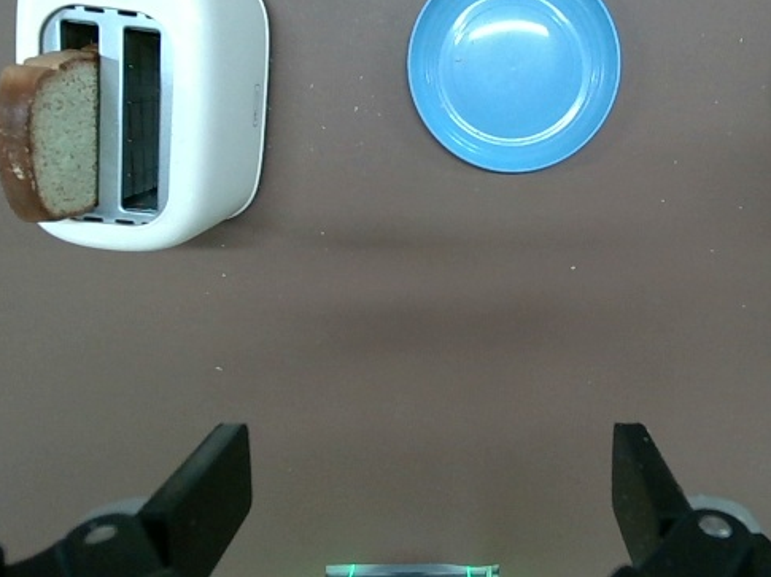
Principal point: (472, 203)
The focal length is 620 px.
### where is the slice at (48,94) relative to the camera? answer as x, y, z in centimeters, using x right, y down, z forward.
(-25.8, -6.7, 37.1)

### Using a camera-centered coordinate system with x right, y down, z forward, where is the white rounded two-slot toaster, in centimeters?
(-20.3, -12.4, 41.9)

